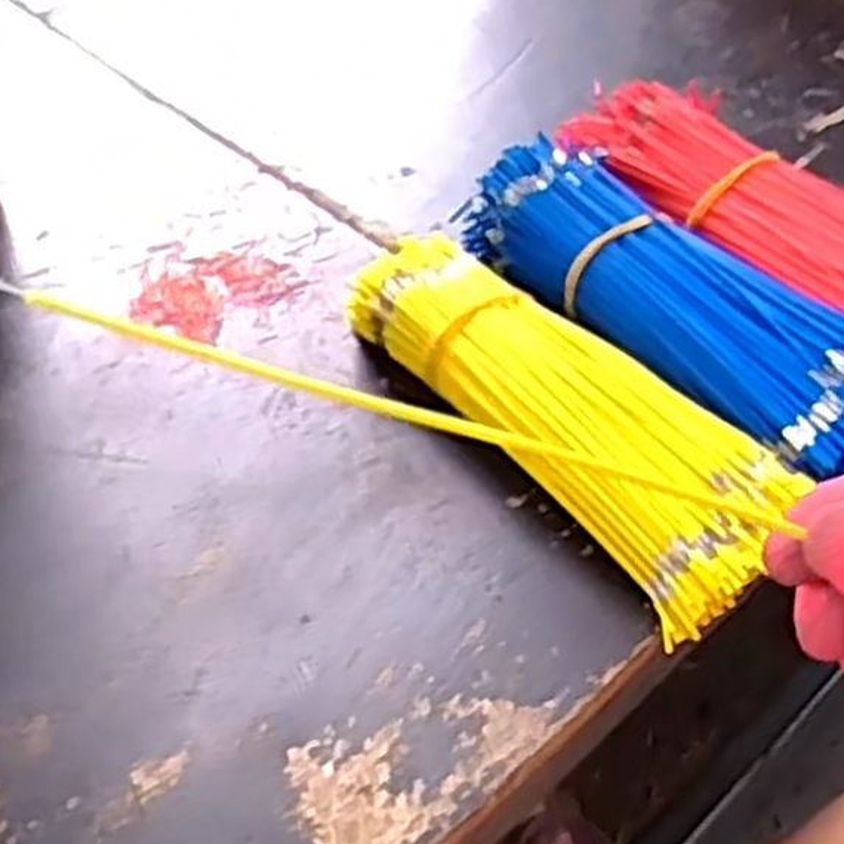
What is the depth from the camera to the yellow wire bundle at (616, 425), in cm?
53.2
